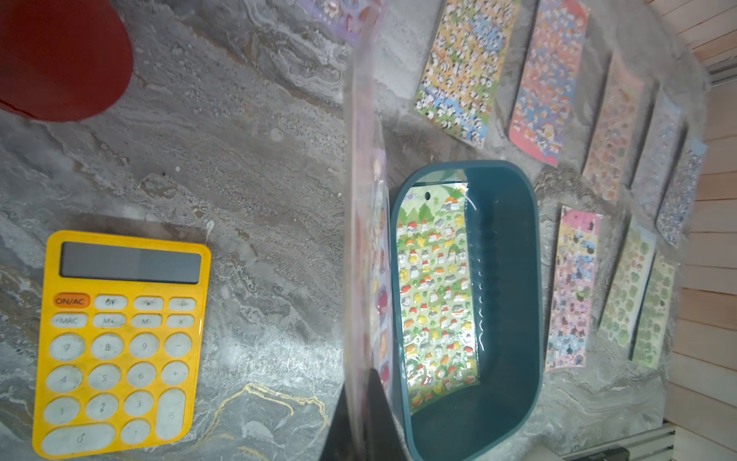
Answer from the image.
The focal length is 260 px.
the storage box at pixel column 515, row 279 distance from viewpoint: 28.0 cm
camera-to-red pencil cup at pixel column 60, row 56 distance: 16.1 cm
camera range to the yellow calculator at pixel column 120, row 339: 17.0 cm
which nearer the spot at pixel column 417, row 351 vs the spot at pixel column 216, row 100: the spot at pixel column 216, row 100
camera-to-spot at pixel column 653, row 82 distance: 44.1 cm
